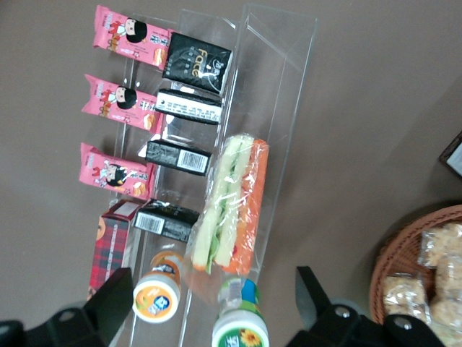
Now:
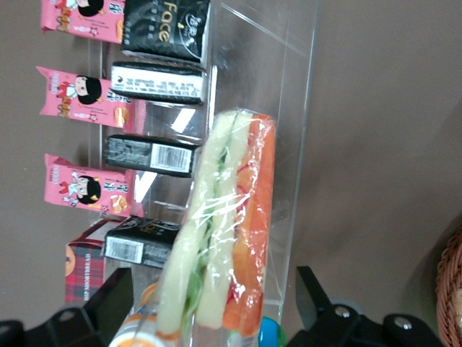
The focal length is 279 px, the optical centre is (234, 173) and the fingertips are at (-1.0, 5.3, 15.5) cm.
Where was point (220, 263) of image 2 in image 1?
[230, 231]
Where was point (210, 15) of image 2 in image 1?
[230, 60]
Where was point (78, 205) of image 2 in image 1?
[106, 186]
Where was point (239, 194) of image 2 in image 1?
[242, 192]
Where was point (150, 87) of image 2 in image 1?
[184, 110]
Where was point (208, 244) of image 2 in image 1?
[223, 220]
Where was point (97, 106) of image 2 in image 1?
[131, 111]
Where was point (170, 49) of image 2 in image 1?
[199, 82]
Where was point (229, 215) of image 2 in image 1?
[235, 204]
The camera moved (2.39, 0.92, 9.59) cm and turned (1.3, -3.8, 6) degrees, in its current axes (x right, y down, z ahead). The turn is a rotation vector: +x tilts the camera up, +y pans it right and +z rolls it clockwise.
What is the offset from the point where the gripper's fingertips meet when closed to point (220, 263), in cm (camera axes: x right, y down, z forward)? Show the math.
Same point in image 1: (230, 231)
Lens distortion: small
Corrected for the turn = (230, 231) rotated by (-1.3, 3.8, -6) degrees = (255, 237)
Shift in x = 255 − 220 = 35 px
Pixels from centre = 255 − 234 = 21 px
Depth = (focal length × move right − pixels from centre × move ahead) ÷ shift = (279 × 2.39 − 21 × 9.59) ÷ 35 = (666.81 − 201.39) ÷ 35 = 465.42 ÷ 35 = 13.3 cm
Right of the camera = (x − centre x) × depth ÷ focal length = (220 − 234) × 13.3 ÷ 279 = -0.7 cm
Down from the camera = (y − centre y) × depth ÷ focal length = (263 − 173) × 13.3 ÷ 279 = 4.3 cm
Offset = (right, down, depth) − fingertips = (-0.7, 4.3, 13.3) − (-1.0, 5.3, 15.5) = (0.3, -1.0, -2.2) cm
Between the fingers? maybe
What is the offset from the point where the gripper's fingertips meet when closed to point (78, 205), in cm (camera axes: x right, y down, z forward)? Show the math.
Same point in image 1: (106, 186)
Lens distortion: small
Corrected for the turn = (106, 186) rotated by (-1.3, 3.8, -6) degrees = (130, 204)
Shift in x = 130 − 78 = 52 px
Pixels from centre = 130 − 234 = -104 px
Depth = (focal length × move right − pixels from centre × move ahead) ÷ shift = (279 × 2.39 − (-104) × 9.59) ÷ 52 = (666.81 − (-997.36)) ÷ 52 = 1664.17 ÷ 52 = 32.0 cm
Right of the camera ≈ -18.1 cm
Down from the camera ≈ 3.7 cm
Offset = (right, down, depth) − fingertips = (-18.1, 3.7, 32.0) − (-1.0, 5.3, 15.5) = (-17.1, -1.6, 16.5) cm
Between the fingers? no
